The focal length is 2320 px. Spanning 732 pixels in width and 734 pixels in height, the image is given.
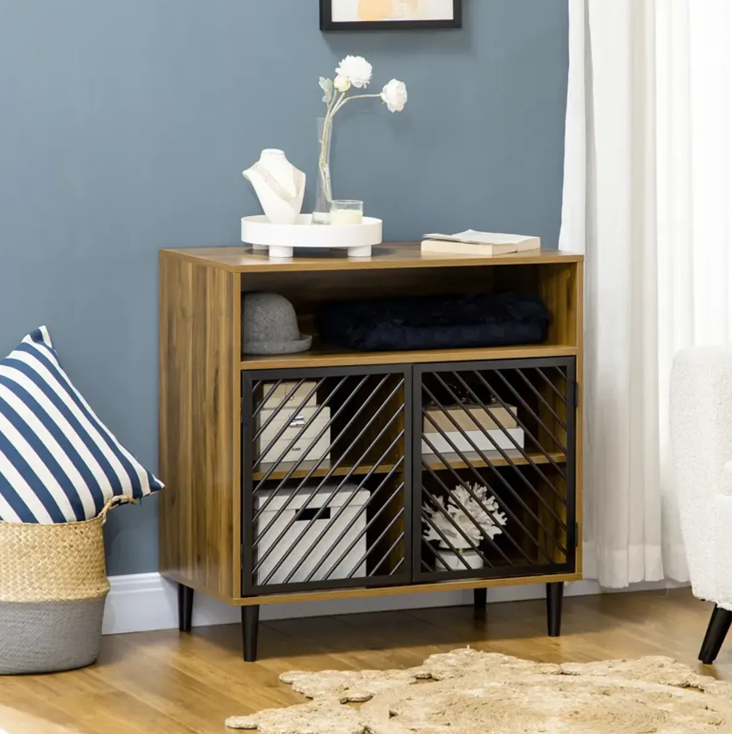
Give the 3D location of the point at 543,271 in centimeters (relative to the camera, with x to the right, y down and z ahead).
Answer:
(40, -22, 523)

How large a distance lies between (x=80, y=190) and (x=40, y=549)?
2.80 feet

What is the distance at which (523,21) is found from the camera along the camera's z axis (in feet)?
17.9

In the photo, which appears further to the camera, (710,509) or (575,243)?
(575,243)

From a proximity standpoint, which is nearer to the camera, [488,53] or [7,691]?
[7,691]

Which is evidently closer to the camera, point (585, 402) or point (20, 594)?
point (20, 594)

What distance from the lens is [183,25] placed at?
505 cm

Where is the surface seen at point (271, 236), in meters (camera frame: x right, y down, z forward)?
(-0.19, -0.27, 4.78)

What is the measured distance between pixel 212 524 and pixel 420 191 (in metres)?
1.04

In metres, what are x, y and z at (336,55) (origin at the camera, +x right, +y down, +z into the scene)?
(-0.07, -0.70, 5.24)

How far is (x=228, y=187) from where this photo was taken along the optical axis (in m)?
5.17

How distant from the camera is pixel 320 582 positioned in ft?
15.8

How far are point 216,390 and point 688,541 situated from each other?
1.01 m

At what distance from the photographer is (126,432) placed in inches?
202

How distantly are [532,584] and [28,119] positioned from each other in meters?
1.65

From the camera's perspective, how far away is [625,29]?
5.38 meters

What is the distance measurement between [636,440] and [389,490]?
0.86 m

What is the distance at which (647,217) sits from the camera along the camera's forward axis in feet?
18.1

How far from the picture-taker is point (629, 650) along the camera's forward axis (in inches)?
194

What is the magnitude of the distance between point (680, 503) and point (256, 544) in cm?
87

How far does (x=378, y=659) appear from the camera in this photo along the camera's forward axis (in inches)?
190
